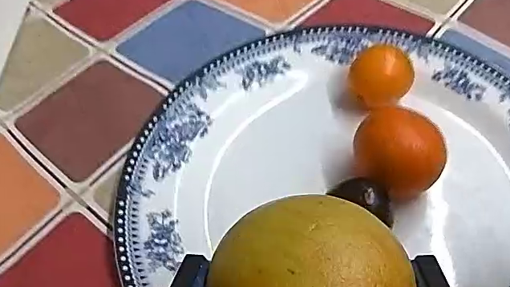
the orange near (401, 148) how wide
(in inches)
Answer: 1.5 inches
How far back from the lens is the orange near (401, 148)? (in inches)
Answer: 7.7 inches
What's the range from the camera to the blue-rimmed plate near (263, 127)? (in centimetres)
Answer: 23.5 centimetres
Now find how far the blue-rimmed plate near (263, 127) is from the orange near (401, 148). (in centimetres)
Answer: 7.2 centimetres
